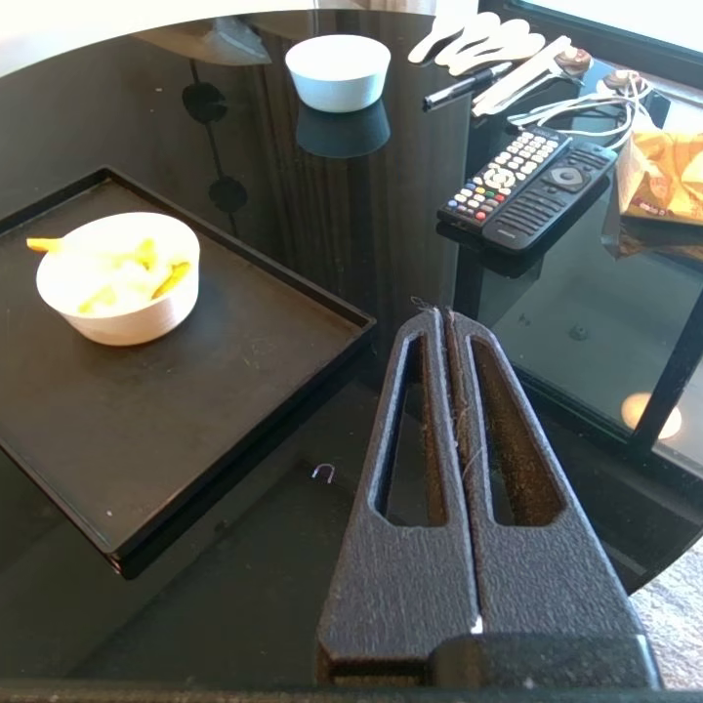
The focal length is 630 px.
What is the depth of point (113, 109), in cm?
75.1
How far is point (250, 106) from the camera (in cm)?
75.5
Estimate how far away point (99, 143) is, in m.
0.702
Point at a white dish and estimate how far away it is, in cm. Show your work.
Position in the image: (338, 62)
Edges: (290, 73), (386, 73)
Span in pixels = 386 - 290 = 96 px
Physical span ≈ 10.9 cm
Depth = focal length × physical span / span in pixels = 630 × 10.9 / 96 = 71.5 cm
